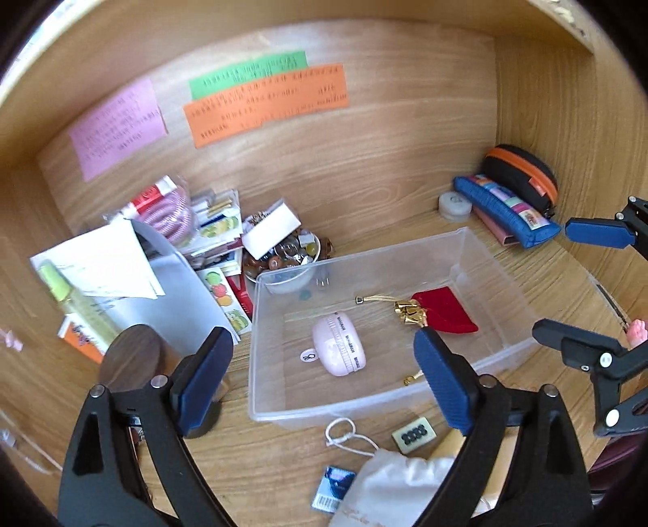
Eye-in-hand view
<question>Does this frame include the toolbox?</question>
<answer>nope</answer>
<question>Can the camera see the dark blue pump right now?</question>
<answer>nope</answer>
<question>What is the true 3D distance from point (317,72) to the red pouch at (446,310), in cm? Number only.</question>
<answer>33.1</answer>
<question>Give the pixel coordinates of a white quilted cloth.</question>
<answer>not in view</answer>
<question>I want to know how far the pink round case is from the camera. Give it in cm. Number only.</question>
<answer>20.7</answer>
